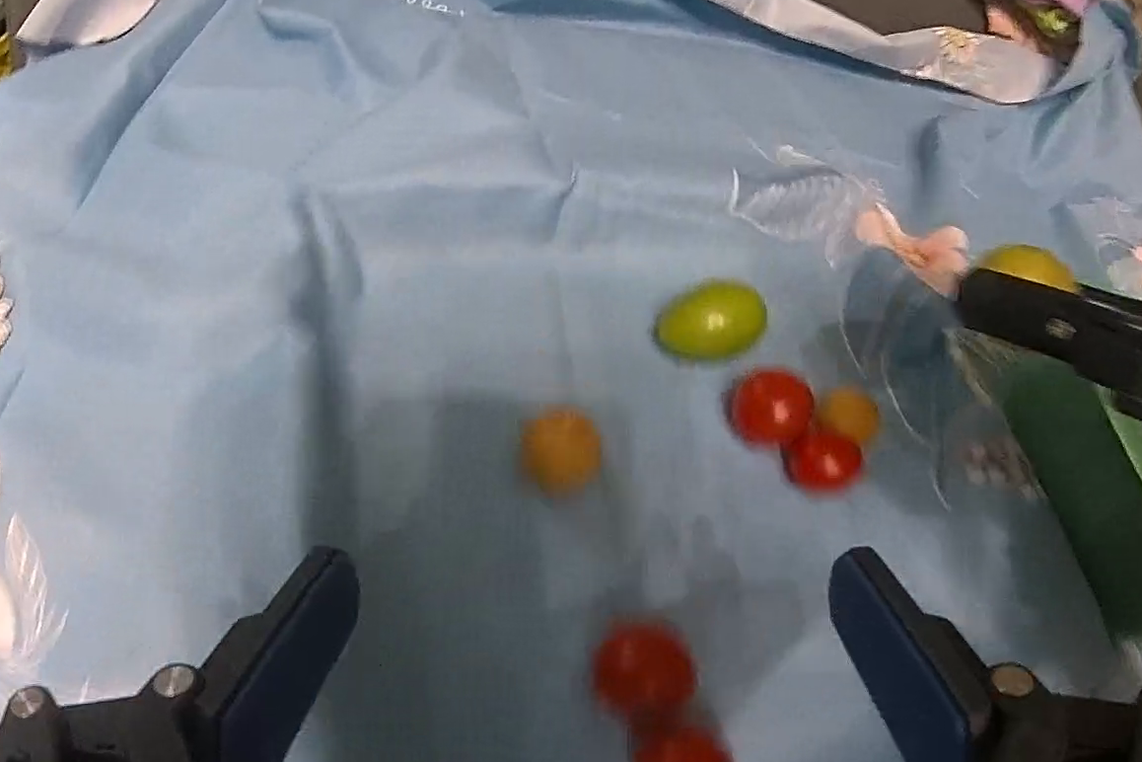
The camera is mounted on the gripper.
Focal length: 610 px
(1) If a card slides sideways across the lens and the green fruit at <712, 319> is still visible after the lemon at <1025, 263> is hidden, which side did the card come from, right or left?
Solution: right
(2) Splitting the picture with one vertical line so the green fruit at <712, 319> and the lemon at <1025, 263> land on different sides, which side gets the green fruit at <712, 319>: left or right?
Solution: left
